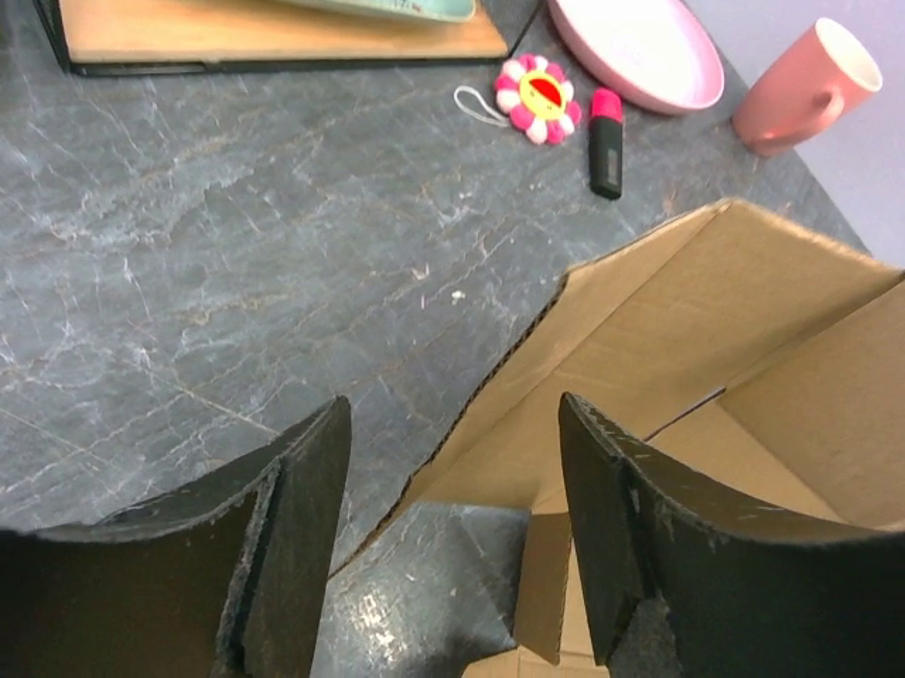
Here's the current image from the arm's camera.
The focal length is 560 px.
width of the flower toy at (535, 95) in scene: 70 millimeters
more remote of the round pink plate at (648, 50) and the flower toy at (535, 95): the round pink plate
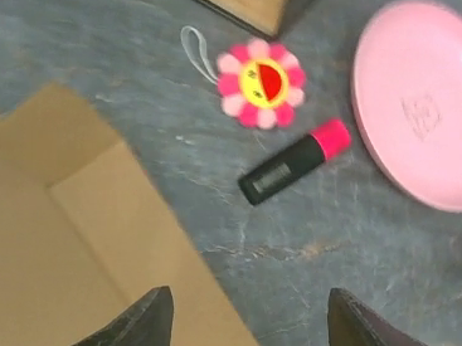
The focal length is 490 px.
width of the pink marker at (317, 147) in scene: 25 millimeters
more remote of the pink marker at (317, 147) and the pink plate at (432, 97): the pink plate
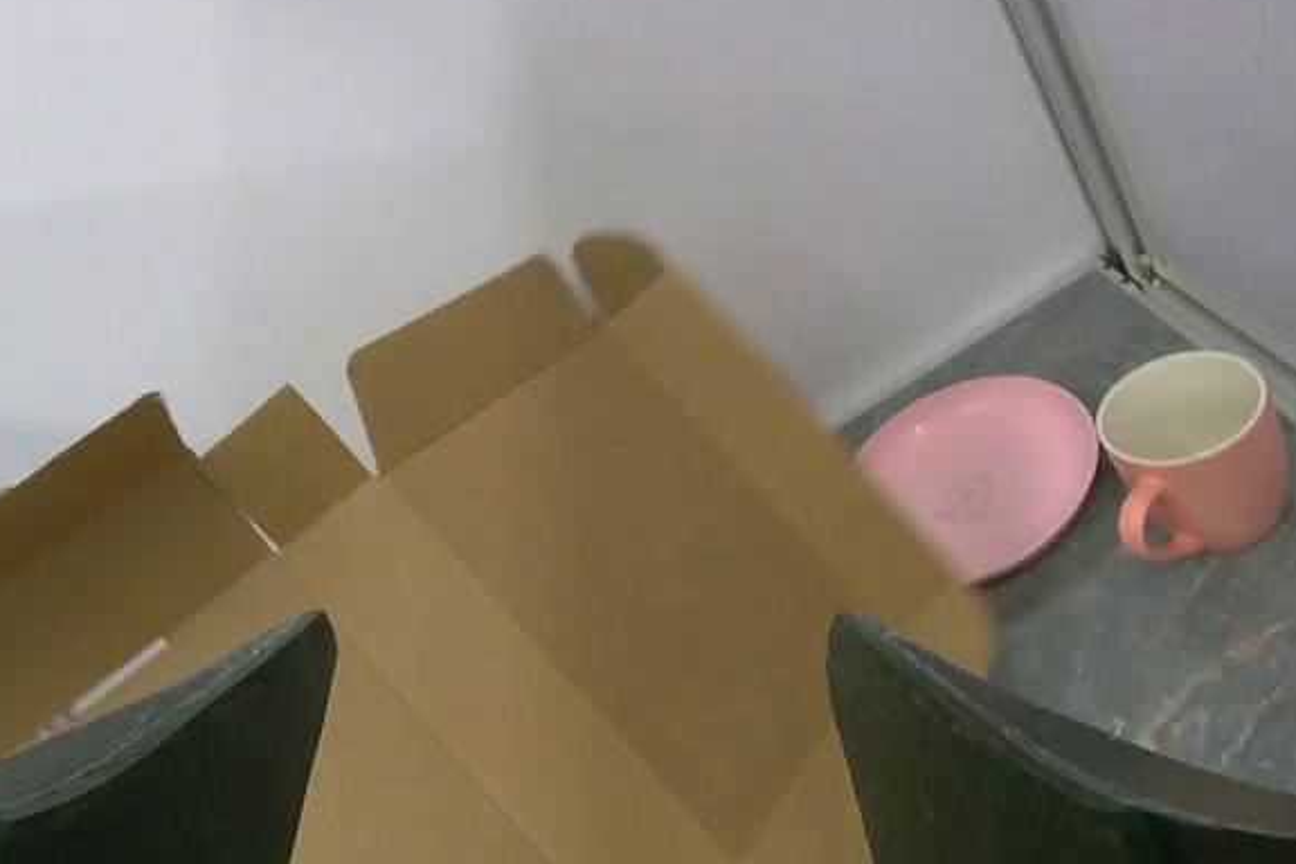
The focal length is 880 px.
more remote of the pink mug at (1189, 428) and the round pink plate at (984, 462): the round pink plate
